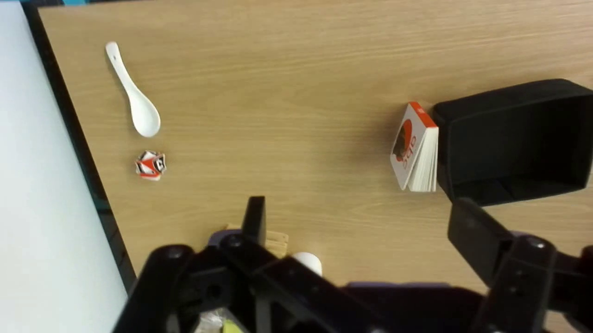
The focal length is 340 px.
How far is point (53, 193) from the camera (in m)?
0.599
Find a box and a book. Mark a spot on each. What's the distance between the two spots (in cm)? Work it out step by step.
Box: at (514, 99), depth ≈ 41.9 cm
Book: at (414, 150), depth ≈ 41.5 cm
Difference across the image ≈ 13.9 cm
Depth difference = 41.9 - 41.5 = 0.4 cm
Straight-line distance = √(difference across the image² + depth difference²) = √(13.9² + 0.4²) = 13.9 cm
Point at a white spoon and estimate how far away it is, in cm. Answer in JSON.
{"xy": [134, 95], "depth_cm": 51.3}
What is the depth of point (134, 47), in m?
0.485
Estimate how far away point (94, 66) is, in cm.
50.8
